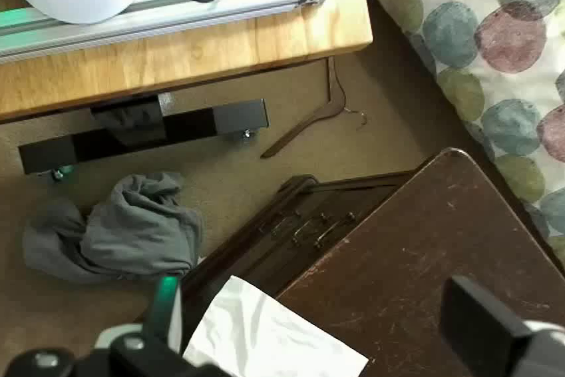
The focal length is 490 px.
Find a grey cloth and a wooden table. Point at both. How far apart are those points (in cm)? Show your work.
Grey cloth: at (132, 232), depth ~ 121.0 cm
Wooden table: at (125, 66), depth ~ 59.1 cm
Gap across the image ~ 22.3 cm
Depth gap = 121.0 - 59.1 = 61.9 cm
Straight-line distance = sqrt(gap across the image**2 + depth gap**2) = sqrt(22.3**2 + 61.9**2) = 65.8 cm
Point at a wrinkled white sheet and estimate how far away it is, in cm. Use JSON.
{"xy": [274, 342], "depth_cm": 58.8}
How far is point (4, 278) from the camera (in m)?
1.335
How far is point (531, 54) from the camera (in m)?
1.013
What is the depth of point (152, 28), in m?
0.572
